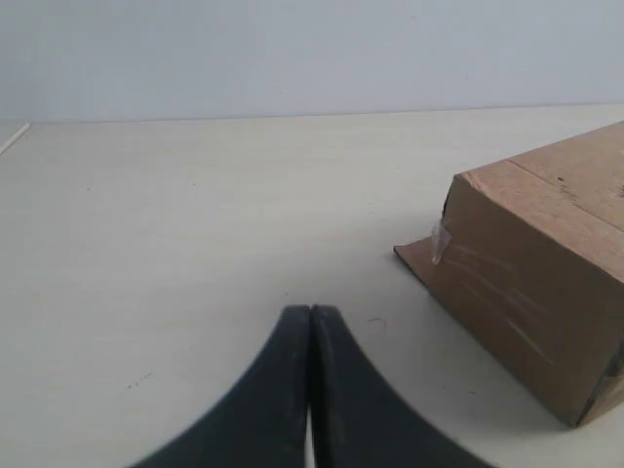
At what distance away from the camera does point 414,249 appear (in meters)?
0.394

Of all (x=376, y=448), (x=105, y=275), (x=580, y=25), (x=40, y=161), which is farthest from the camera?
(x=580, y=25)

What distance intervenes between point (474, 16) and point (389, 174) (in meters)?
0.238

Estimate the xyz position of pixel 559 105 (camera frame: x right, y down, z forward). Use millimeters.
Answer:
(345, -147, 671)

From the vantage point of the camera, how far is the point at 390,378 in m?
0.301

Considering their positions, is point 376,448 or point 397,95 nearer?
point 376,448

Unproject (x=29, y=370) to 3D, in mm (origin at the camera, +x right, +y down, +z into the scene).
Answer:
(-180, 101, 311)

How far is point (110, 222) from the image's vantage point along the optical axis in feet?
1.455

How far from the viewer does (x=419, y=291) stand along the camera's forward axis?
36.3 centimetres

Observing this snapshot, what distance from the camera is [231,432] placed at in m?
0.066

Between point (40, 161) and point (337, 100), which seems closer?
point (40, 161)

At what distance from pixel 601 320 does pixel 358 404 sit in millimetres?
216

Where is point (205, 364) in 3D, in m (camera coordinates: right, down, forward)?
(-0.068, 0.099, 0.313)

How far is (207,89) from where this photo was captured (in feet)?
1.991

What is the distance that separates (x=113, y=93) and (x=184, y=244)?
0.288m

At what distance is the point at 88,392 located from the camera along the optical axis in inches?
11.71

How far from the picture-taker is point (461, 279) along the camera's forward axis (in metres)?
0.321

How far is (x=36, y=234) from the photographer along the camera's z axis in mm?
431

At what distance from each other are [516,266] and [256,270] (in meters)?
0.195

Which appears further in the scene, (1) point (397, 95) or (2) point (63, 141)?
(1) point (397, 95)

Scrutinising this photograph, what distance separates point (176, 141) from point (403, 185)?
277 mm

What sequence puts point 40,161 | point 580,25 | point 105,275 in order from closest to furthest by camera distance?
point 105,275
point 40,161
point 580,25

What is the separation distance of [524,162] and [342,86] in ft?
1.131
